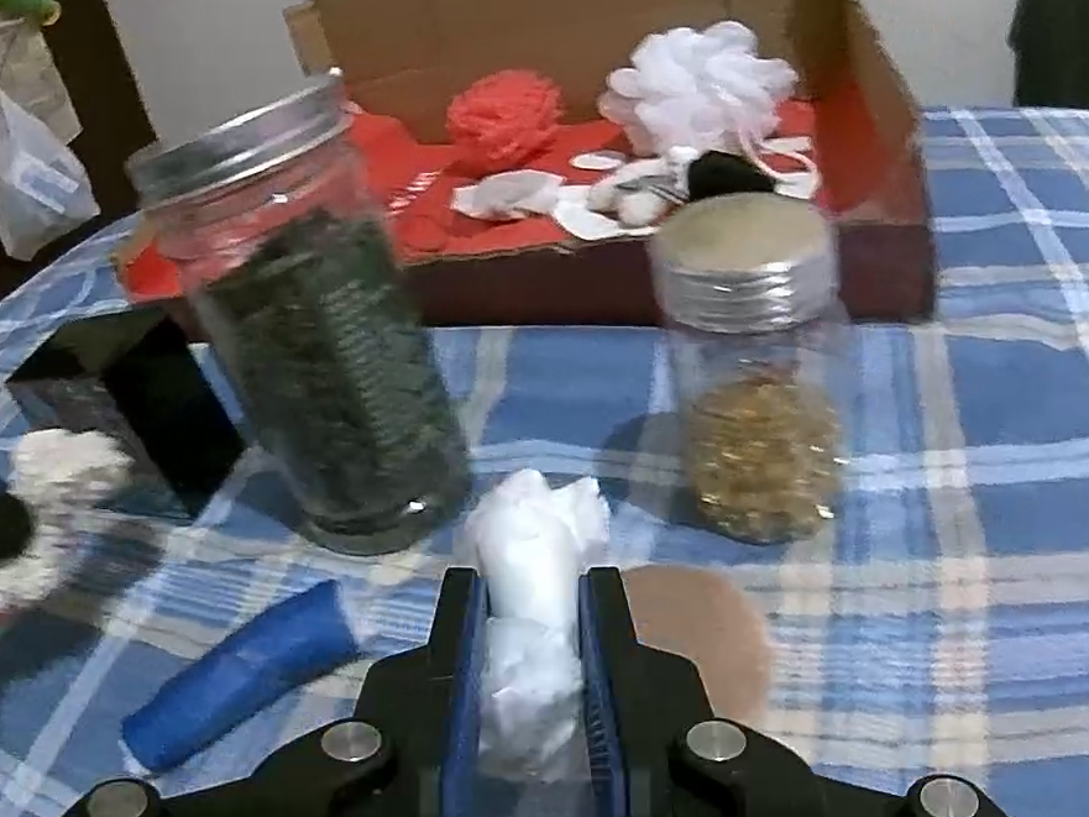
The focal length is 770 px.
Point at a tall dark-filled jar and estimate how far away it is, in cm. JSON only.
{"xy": [323, 340], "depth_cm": 18.1}
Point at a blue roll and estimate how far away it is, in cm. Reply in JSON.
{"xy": [249, 686], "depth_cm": 17.4}
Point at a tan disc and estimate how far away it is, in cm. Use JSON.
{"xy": [706, 612], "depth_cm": 16.4}
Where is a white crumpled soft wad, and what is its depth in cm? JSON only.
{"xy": [533, 600], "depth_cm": 11.5}
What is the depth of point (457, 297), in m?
0.28
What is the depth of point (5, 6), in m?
1.10
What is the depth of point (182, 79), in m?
1.51
